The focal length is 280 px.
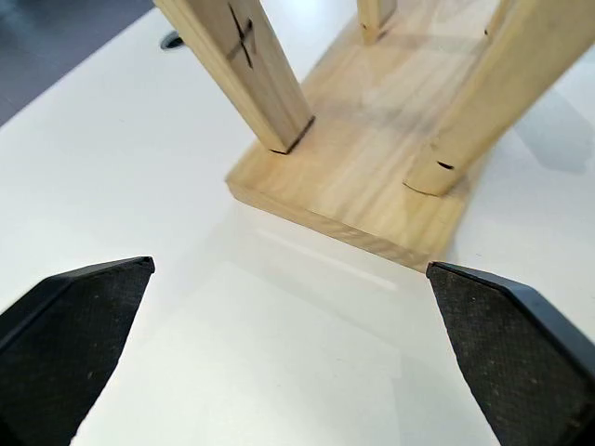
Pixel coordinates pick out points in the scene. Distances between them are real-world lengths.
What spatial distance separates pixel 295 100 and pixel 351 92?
54 millimetres

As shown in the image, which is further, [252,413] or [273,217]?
[273,217]

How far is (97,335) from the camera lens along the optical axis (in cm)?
7.0

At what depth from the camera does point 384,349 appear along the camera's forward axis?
0.453ft

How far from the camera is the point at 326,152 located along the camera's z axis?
0.18 m

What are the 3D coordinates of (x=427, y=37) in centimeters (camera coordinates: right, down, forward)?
(10.1, -16.0, 22.0)

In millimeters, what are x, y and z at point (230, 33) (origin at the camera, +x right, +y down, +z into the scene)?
(-31, -97, 132)

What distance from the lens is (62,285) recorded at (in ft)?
0.21

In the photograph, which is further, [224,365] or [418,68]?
[418,68]

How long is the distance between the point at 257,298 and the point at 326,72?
18.4 cm

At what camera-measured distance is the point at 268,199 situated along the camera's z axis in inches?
7.15

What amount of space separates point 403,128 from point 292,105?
0.238 ft

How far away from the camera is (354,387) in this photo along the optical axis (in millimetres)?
133

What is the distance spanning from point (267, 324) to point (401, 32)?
25.1 centimetres

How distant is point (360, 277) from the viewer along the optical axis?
157mm

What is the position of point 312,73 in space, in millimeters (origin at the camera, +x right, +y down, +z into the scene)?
(12, -136, 227)

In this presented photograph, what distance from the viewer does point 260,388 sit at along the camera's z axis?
14.2cm

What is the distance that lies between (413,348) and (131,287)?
123 mm

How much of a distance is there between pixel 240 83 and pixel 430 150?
0.10 meters

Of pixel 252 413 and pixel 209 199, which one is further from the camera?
pixel 209 199

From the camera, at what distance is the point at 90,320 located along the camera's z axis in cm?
6.9
